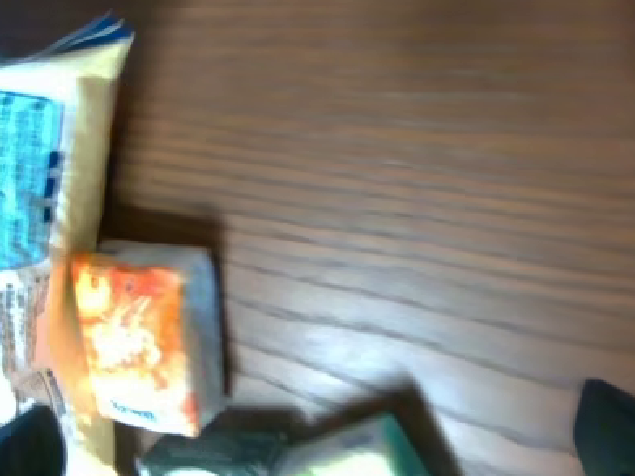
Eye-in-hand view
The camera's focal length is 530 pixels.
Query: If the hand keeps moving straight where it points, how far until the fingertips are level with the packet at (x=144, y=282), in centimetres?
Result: 9.9 centimetres ahead.
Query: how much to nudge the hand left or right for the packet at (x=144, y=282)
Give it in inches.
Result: That's 2.3 inches left.
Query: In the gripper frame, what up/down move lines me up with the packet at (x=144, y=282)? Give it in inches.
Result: You'd move 0.9 inches down.
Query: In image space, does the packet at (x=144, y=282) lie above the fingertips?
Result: Yes.
